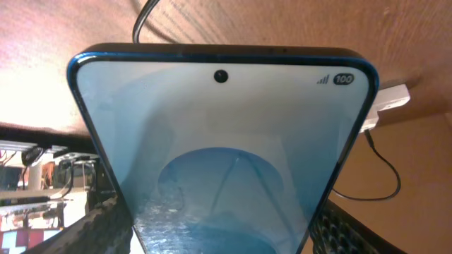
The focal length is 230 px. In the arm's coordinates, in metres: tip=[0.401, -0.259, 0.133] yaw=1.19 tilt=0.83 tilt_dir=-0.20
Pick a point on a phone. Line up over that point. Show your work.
Phone: pixel (224, 123)
Spot straight below the gripper: (224, 208)
Offset right in the image ≈ 0.005 m
Offset up in the image ≈ 0.039 m
Image right, in the arm's axes = (cos(yaw), sin(yaw)) = (cos(1.19), sin(1.19)) = (0.372, 0.928)
Image up, in the arm's axes = (-sin(yaw), cos(yaw)) = (-0.928, 0.372)
Move = offset right · image right + offset up · image up = 0.005 · (0.372, 0.928) + 0.039 · (-0.928, 0.372) = (-0.034, 0.019) m
Goal = tip + move = (0.401, -0.259) + (-0.034, 0.019) = (0.367, -0.240) m
Distance to move = √((-0.034)² + 0.019²) = 0.039 m
Lined up to begin with (within 0.02 m)? 0.039 ≥ 0.02, so no
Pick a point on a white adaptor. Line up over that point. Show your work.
White adaptor: pixel (393, 96)
Spot straight below the gripper: (224, 208)
Offset right in the image ≈ 0.317 m
Offset up in the image ≈ -0.257 m, after correcting for the viewing angle (in raw pixels, the point is above the landing spot)
Image right, in the arm's axes = (cos(yaw), sin(yaw)) = (cos(1.19), sin(1.19)) = (0.372, 0.928)
Image up, in the arm's axes = (-sin(yaw), cos(yaw)) = (-0.928, 0.372)
Move = offset right · image right + offset up · image up = 0.317 · (0.372, 0.928) + (-0.257) · (-0.928, 0.372) = (0.356, 0.199) m
Goal = tip + move = (0.401, -0.259) + (0.356, 0.199) = (0.757, -0.060) m
Distance to move = √(0.356² + 0.199²) = 0.408 m
Lined up to begin with (within 0.02 m)? 0.408 ≥ 0.02, so no
